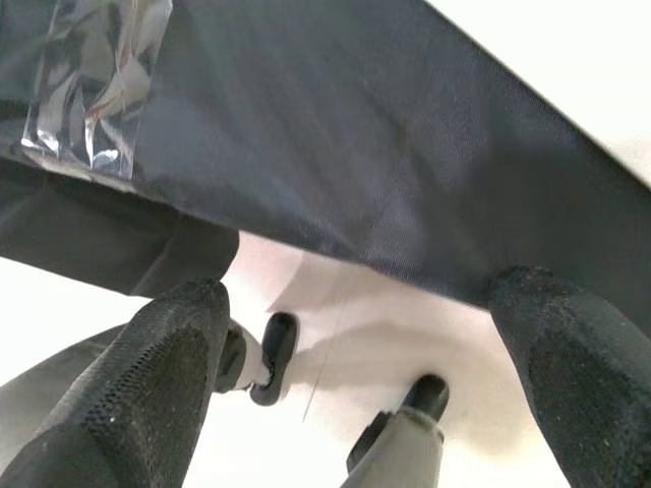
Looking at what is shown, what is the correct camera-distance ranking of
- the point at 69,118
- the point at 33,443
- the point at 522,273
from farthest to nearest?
the point at 69,118 > the point at 522,273 > the point at 33,443

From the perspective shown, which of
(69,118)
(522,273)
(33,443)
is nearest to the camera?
(33,443)

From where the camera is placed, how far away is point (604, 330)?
67 mm

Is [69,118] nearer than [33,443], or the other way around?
[33,443]

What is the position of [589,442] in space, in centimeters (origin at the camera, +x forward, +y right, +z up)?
(6.4, 4.1, -3.2)

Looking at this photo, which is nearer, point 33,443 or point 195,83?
point 33,443

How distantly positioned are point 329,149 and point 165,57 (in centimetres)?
5.7

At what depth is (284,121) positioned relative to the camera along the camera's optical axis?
109mm

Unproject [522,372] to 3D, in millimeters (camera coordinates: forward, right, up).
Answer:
(83, 40, -27)

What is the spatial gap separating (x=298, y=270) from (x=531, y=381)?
65.7 cm

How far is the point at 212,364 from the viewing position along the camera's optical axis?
85mm

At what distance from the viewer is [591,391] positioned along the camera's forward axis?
0.064 meters

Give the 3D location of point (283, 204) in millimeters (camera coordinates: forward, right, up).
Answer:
(112, -12, 10)

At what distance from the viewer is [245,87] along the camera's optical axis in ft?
0.380

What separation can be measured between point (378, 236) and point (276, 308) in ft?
2.113

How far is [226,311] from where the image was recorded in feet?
0.302

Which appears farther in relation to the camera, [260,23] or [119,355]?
[260,23]

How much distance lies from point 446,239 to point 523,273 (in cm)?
2.0

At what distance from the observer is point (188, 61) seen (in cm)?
11.7

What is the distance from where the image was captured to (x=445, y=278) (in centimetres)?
10.5

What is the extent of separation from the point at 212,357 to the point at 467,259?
0.216 feet

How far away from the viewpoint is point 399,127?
4.04 inches

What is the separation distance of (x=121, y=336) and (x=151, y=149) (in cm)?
6.7
